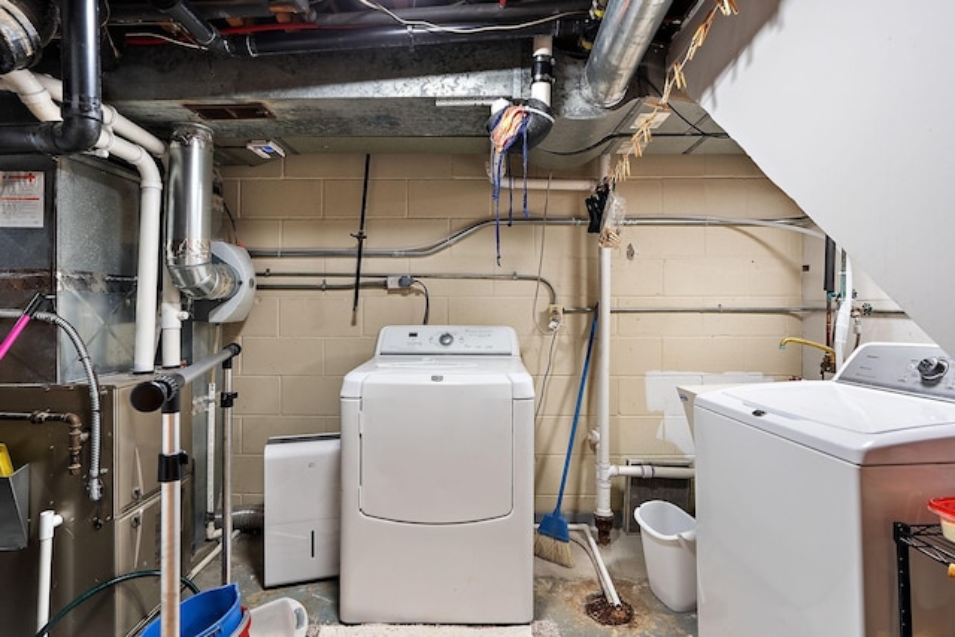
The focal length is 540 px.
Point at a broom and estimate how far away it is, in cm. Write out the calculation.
Location: (555, 521)
Edges: (549, 560), (594, 309)
Apparent span = √((594 − 549)² + (560 − 309)²) = 255 px
Actual span ≈ 118.6 cm
Distance from the camera = focal length × actual span ÷ apparent span = 540 × 118.6 ÷ 255 = 251.2 cm
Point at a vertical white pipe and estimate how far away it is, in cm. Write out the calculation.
Location: (603, 387)
Edges: (603, 246), (603, 515)
Apparent span = 515 − 246 = 269 px
Actual span ≈ 131.4 cm
Distance from the camera = focal length × actual span ÷ apparent span = 540 × 131.4 ÷ 269 = 263.8 cm
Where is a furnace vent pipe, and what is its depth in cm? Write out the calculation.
Location: (193, 217)
Edges: (184, 124), (200, 297)
Apparent span = √((200 − 184)² + (297 − 124)²) = 174 px
Actual span ≈ 70.6 cm
Distance from the camera = focal length × actual span ÷ apparent span = 540 × 70.6 ÷ 174 = 219.1 cm
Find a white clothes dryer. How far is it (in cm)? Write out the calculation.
Location: (437, 478)
Edges: (431, 621), (443, 325)
Apparent span = √((443 − 431)² + (621 − 325)²) = 296 px
Actual span ≈ 109.8 cm
Distance from the camera = focal length × actual span ÷ apparent span = 540 × 109.8 ÷ 296 = 200.3 cm
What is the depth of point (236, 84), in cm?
197.7
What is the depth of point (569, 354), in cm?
280.5
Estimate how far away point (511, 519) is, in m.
2.01
